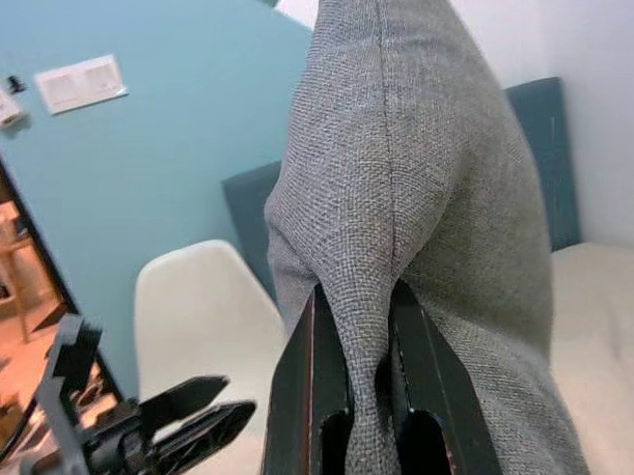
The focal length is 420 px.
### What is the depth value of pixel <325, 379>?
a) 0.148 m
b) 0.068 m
b) 0.068 m

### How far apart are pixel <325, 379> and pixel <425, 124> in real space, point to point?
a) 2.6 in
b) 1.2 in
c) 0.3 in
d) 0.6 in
a) 2.6 in

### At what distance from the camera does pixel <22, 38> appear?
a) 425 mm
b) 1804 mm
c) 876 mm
c) 876 mm

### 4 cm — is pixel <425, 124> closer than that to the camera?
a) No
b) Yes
a) No

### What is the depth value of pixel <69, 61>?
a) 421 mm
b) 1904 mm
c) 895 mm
c) 895 mm

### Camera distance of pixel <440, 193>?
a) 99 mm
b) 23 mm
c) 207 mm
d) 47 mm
a) 99 mm

